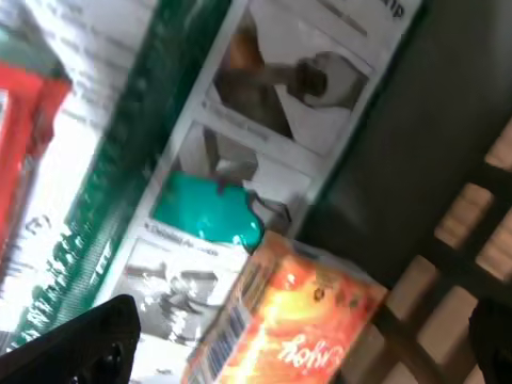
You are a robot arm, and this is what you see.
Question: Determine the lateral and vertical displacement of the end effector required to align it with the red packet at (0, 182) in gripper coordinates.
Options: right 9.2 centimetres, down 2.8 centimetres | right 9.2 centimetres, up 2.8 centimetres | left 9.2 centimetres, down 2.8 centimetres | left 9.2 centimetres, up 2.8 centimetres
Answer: left 9.2 centimetres, up 2.8 centimetres

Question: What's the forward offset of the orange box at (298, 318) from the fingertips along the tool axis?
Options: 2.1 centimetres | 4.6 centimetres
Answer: 2.1 centimetres

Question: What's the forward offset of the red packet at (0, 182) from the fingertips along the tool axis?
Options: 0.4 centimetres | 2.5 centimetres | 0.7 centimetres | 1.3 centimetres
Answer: 2.5 centimetres

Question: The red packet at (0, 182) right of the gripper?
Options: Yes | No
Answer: No

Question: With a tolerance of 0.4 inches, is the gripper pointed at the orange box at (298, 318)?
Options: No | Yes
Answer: No

